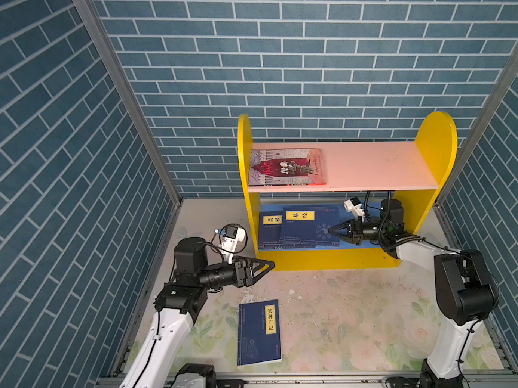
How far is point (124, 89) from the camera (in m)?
0.884
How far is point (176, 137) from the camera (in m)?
1.051
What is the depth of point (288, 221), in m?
0.893
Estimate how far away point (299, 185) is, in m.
0.702
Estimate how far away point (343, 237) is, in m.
0.846
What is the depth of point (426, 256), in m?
0.623
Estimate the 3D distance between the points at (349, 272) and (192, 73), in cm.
85.1
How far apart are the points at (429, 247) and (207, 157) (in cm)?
89.0
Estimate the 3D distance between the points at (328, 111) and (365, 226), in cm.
43.6
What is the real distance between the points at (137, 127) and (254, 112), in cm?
42.3
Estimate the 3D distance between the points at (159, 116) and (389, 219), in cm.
87.6
